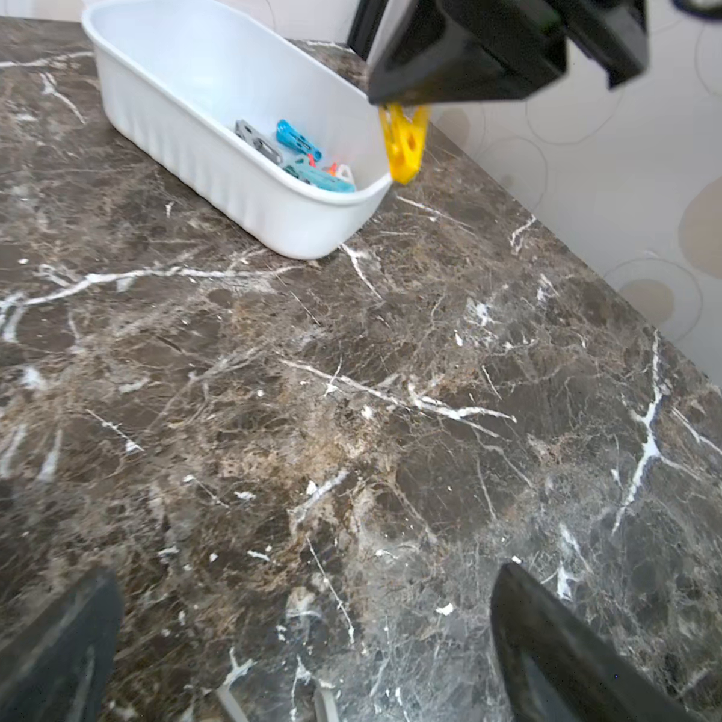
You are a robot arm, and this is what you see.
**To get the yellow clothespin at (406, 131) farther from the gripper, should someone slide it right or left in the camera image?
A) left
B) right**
B

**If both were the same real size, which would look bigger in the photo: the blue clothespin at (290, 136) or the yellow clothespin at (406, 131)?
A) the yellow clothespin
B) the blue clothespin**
A

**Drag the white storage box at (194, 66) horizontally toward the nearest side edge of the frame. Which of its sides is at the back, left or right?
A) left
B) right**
B

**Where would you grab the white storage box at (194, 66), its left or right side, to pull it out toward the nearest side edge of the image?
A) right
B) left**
B

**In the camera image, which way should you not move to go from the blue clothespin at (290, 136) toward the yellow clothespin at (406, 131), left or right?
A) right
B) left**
B

